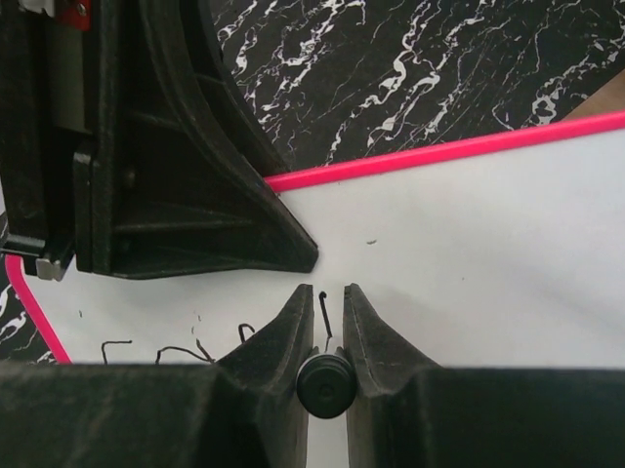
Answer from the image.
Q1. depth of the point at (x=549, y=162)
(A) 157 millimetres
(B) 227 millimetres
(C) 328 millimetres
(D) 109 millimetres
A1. A

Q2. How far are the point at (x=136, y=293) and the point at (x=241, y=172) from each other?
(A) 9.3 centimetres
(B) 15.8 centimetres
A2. A

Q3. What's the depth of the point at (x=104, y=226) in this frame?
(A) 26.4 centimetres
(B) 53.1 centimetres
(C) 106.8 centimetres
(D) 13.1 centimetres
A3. D

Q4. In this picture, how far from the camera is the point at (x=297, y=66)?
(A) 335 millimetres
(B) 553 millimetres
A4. B

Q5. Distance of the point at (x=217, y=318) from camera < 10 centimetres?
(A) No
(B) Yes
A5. A

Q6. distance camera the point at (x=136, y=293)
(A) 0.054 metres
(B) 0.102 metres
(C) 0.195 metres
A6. C

